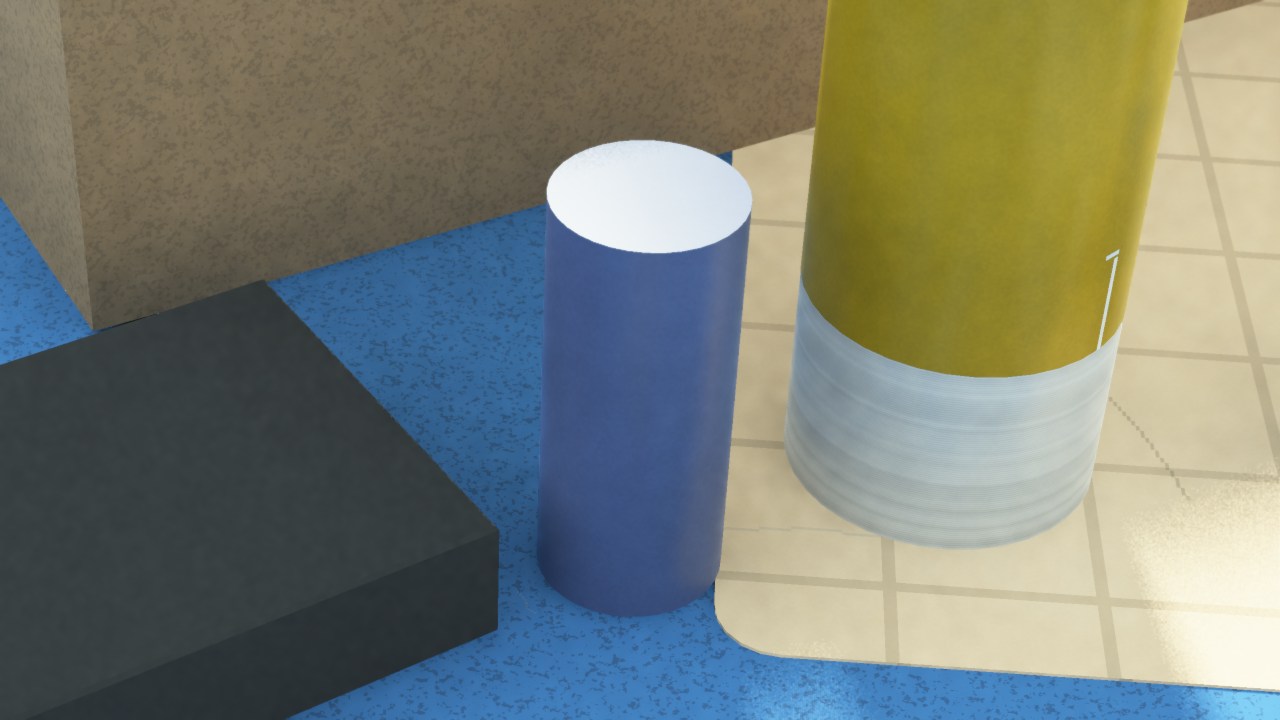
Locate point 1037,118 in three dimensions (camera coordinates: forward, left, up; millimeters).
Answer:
(404, -64, 39)

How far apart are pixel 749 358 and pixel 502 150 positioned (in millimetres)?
73

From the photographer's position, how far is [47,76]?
0.48 m

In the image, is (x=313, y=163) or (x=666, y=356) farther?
(x=313, y=163)

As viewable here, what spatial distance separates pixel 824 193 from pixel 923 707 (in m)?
0.09

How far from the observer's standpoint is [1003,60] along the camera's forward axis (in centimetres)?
39.8

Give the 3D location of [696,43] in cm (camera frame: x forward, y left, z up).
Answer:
(54.3, -1.2, 6.9)

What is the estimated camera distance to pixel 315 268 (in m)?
0.52

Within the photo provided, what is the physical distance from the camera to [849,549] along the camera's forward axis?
0.46 metres

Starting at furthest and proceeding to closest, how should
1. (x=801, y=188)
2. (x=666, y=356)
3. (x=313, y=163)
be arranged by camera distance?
(x=801, y=188)
(x=313, y=163)
(x=666, y=356)

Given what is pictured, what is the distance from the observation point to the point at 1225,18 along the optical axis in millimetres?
628

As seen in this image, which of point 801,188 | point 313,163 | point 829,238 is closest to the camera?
point 829,238

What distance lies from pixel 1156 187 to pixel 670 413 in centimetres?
19.2

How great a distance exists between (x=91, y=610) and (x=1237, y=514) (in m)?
0.21

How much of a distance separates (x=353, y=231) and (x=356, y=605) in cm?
13.0

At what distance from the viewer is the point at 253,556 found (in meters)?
0.41

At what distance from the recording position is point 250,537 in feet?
1.37

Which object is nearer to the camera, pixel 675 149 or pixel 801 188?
pixel 675 149

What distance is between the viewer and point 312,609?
1.332ft

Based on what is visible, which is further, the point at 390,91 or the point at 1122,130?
the point at 390,91

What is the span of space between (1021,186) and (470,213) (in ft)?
0.52

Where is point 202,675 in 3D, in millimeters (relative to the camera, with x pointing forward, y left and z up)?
(399, 70, -51)

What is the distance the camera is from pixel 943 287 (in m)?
0.42
